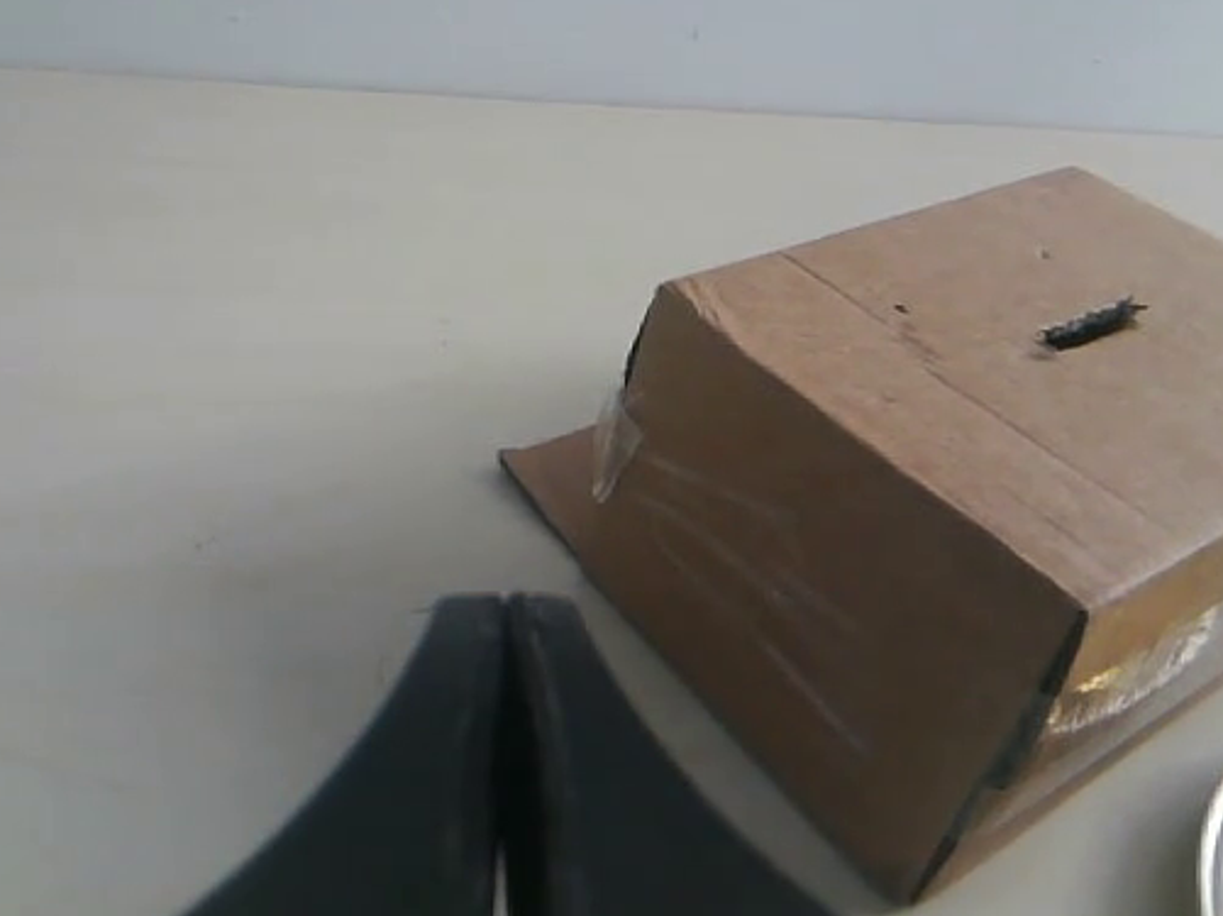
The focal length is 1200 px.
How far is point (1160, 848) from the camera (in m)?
0.32
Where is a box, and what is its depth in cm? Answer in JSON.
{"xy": [938, 550], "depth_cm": 26.5}
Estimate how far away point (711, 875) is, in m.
0.07
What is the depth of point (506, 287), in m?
0.52
